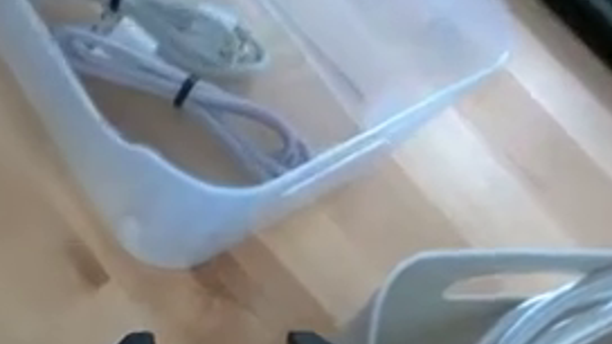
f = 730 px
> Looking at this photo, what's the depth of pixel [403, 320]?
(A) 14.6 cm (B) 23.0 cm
B
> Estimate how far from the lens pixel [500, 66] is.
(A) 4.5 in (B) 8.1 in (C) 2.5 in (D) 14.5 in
D
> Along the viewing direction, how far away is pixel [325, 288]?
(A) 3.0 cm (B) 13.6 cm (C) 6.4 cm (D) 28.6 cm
D
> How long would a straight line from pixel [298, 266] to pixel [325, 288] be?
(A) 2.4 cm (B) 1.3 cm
B
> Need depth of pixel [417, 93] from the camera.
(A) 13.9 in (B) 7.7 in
A
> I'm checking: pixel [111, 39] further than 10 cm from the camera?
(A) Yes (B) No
A
